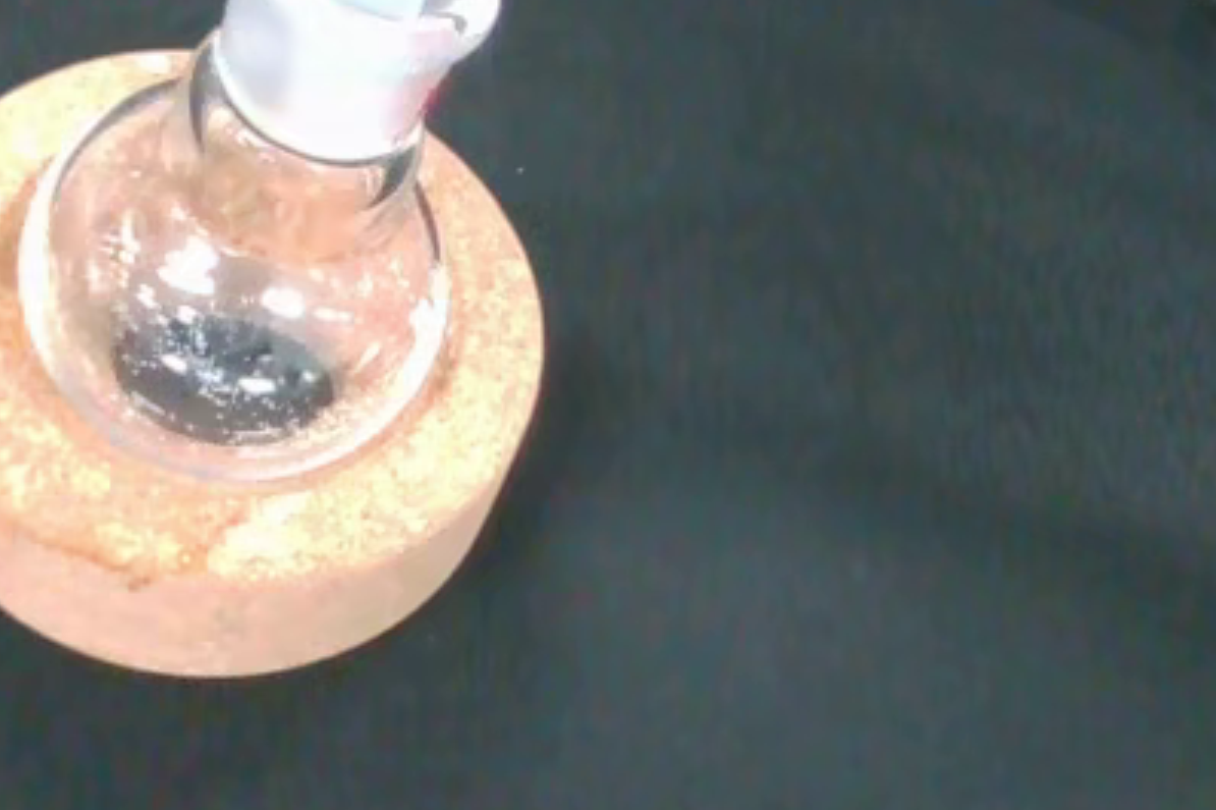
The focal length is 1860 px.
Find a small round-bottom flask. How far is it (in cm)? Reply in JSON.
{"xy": [233, 279], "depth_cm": 21.5}
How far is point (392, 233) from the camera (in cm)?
22.6
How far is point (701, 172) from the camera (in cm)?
30.7
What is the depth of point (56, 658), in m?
0.23
